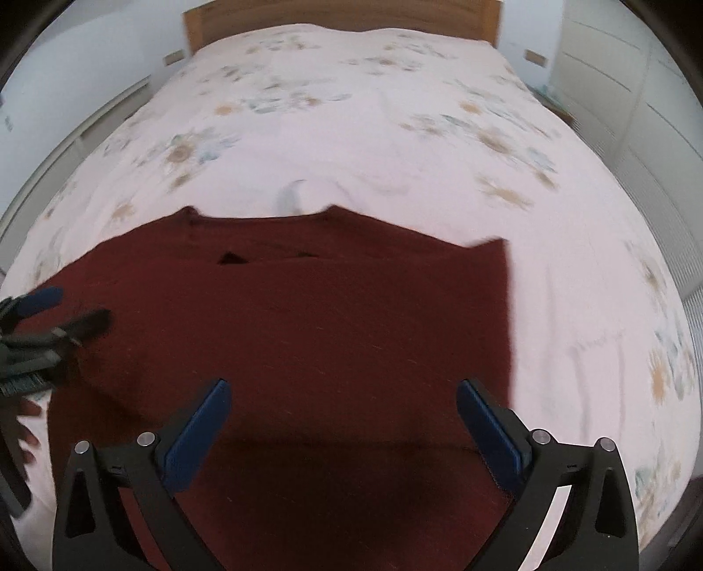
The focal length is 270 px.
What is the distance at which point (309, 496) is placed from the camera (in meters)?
0.15

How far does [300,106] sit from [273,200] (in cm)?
31.3

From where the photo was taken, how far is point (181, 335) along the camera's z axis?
204 mm

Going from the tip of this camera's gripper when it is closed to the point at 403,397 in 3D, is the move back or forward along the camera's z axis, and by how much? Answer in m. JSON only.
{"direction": "forward", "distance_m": 0.049}

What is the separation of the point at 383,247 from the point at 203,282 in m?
0.17

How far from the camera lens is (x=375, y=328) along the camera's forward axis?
0.20 m

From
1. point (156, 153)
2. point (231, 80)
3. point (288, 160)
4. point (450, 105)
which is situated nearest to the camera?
point (288, 160)

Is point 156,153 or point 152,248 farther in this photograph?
point 156,153

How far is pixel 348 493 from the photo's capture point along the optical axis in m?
0.15

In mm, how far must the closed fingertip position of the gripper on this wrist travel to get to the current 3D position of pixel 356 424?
63

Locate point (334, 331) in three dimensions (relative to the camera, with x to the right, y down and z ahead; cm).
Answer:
(-0.9, 2.3, 20.3)

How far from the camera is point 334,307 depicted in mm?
212

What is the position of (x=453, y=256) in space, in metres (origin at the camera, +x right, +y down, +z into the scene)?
(0.094, -0.039, 0.223)

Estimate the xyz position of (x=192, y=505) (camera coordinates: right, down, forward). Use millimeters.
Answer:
(-118, 156, 137)

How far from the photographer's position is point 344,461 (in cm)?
16.1

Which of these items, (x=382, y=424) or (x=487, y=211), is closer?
(x=382, y=424)

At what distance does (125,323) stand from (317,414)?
217 mm

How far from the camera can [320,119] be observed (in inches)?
15.57

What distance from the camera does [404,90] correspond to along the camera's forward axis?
1.605ft

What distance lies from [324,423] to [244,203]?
0.821ft

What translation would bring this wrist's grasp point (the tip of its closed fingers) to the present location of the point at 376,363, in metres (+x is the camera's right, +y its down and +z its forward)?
(0.020, 0.008, 0.061)

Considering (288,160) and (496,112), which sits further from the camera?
(496,112)

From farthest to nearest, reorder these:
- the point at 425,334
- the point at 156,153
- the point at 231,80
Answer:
the point at 231,80 > the point at 156,153 > the point at 425,334

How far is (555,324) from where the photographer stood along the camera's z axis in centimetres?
21.0

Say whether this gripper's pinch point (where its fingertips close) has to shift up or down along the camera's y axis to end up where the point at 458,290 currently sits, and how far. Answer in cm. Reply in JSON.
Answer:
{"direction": "up", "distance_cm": 4.5}

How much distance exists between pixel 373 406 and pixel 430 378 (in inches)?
1.79

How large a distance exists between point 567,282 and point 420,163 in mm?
240
